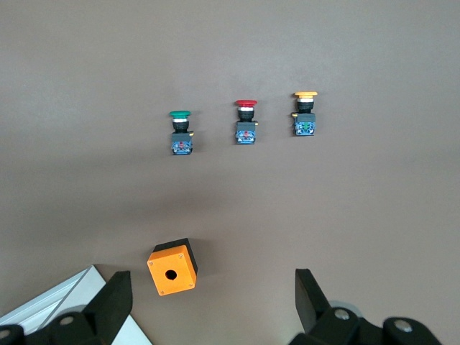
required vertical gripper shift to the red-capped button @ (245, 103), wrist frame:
Up 14 centimetres
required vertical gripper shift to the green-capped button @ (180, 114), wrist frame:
Up 12 centimetres
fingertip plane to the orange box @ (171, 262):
34 centimetres
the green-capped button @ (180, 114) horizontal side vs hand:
Left
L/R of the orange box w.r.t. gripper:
Left
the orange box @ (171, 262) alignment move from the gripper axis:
Left 10 centimetres, down 15 centimetres
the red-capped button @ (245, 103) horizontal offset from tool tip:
Right 4 centimetres
